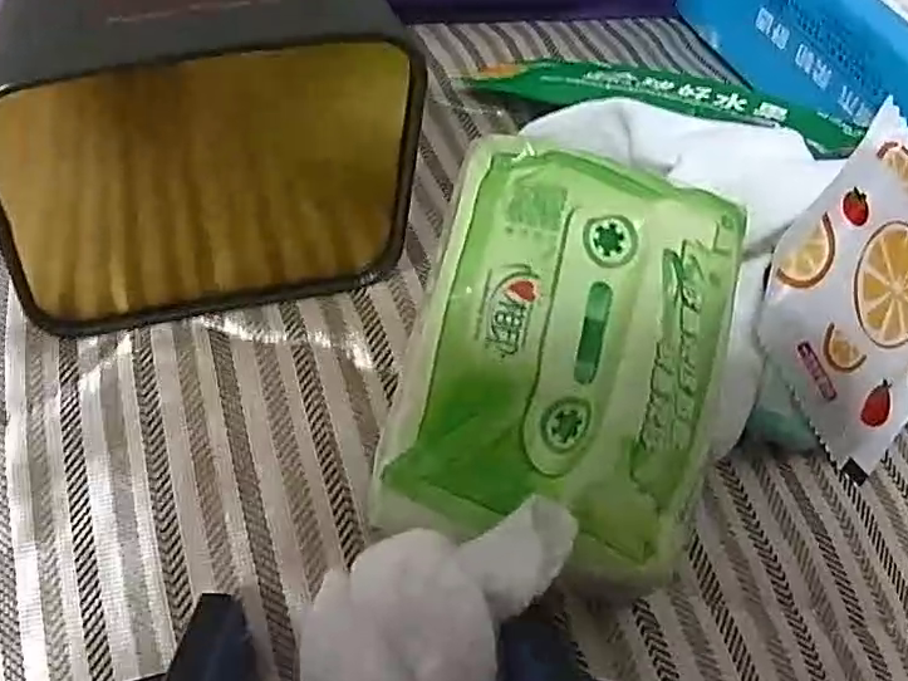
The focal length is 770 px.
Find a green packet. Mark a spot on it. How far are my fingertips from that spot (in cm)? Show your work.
Where the fingertips would meet: at (369, 622), depth ~ 13.1 cm
Green packet: at (574, 327), depth ~ 12.2 cm
Ahead = object depth - fingertip depth = 12.2 - 13.1 = -0.9 cm
Right of the fingertips ~ 3.3 cm
Down from the fingertips ~ -5.0 cm
Distance = sqrt(ahead**2 + right**2 + down**2) = sqrt((-0.9)**2 + 3.3**2 + (-5.0)**2) = 6.1 cm
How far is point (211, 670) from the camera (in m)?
0.101
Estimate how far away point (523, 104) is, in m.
0.217
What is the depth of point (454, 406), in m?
0.123
